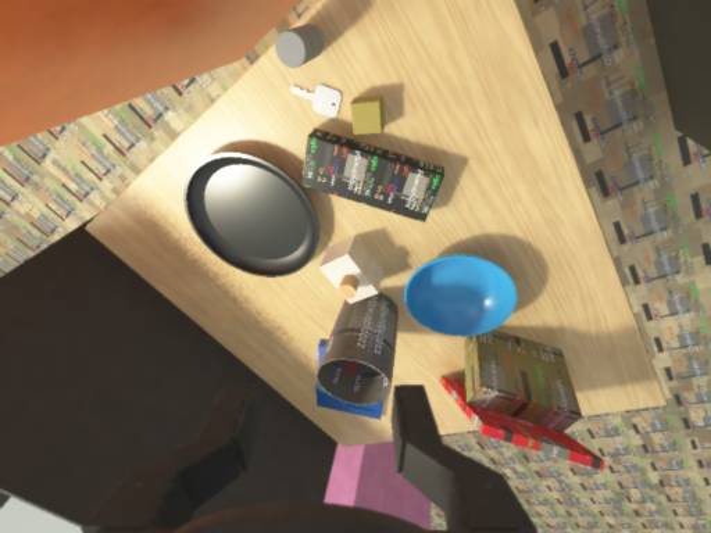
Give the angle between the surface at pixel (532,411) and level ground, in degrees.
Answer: 0
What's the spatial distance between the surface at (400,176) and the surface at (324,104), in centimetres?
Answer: 11
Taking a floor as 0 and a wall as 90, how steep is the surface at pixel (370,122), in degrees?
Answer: 0
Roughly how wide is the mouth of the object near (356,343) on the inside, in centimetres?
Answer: 10
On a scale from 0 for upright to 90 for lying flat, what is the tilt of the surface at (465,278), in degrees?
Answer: 90
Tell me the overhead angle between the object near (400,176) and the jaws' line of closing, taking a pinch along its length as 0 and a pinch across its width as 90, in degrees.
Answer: 12
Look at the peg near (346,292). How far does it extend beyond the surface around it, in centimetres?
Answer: 2
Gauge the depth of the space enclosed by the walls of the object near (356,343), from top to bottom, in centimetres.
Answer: 13
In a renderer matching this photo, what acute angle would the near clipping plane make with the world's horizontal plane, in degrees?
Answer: 40
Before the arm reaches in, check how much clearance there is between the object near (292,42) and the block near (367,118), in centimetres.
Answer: 5
